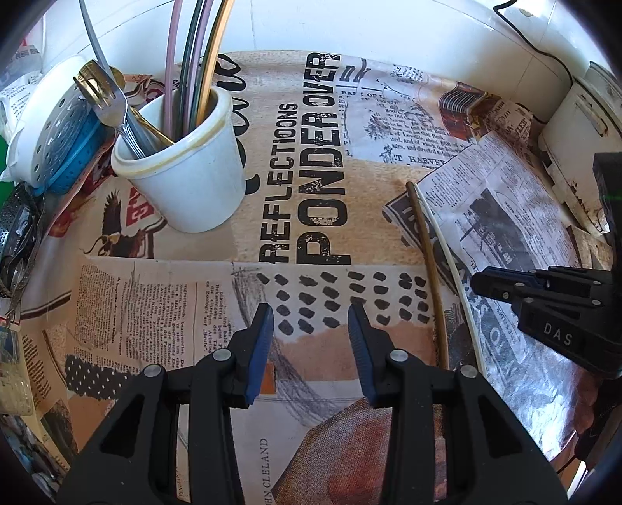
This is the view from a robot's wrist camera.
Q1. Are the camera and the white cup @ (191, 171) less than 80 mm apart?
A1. No

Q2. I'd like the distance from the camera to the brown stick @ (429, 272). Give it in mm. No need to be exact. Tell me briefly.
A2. Estimated at 177 mm.

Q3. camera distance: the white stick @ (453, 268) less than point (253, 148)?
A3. Yes

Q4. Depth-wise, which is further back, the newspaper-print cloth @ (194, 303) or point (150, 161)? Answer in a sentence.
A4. It's the newspaper-print cloth @ (194, 303).

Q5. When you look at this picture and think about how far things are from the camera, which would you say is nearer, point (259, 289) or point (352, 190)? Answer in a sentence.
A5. Point (259, 289) sits closer.

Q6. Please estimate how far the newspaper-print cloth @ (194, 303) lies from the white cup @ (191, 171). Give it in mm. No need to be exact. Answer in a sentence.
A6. That's roughly 98 mm.

